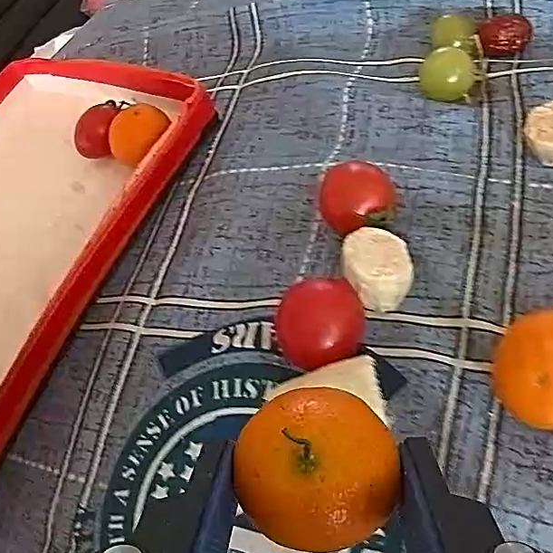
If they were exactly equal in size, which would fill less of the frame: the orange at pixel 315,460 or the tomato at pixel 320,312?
The tomato
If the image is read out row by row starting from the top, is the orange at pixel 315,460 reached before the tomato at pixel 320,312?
No
